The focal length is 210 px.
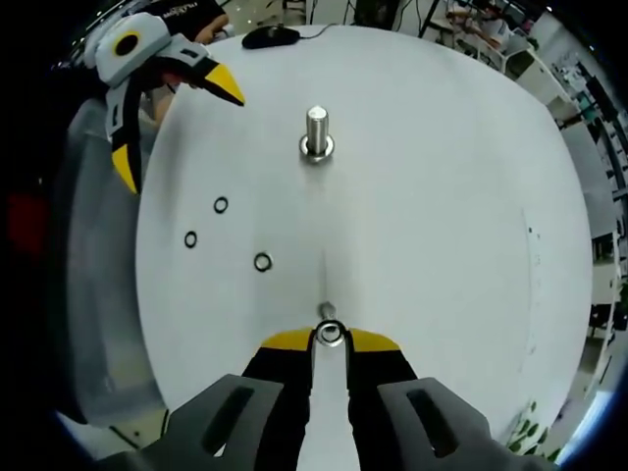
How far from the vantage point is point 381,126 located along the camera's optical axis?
221 millimetres

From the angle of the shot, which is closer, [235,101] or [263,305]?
[235,101]

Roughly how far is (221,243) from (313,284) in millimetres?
102

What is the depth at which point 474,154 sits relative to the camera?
0.221 m

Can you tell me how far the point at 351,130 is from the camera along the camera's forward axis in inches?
8.61

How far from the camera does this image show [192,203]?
0.664 feet

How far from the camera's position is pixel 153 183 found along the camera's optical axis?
0.206 m

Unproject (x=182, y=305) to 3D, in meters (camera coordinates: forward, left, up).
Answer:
(0.185, 0.155, -0.073)

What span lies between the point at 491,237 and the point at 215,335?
0.347 metres

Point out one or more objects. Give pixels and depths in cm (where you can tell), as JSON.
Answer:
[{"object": "black mouse", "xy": [270, 36]}, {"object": "large upright bolt", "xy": [316, 130], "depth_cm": 16.1}, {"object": "small washer", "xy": [331, 335], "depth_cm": 12.8}]

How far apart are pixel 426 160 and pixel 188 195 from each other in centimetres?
28.5

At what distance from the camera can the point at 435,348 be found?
0.602ft

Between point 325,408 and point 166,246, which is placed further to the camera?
point 166,246

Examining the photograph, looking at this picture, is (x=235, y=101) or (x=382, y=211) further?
(x=382, y=211)

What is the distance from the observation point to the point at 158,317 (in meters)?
0.182

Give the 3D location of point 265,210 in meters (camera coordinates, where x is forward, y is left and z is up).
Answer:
(0.202, 0.056, 0.030)

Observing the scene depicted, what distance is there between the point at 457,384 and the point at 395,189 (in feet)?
0.849

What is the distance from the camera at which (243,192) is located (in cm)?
20.5
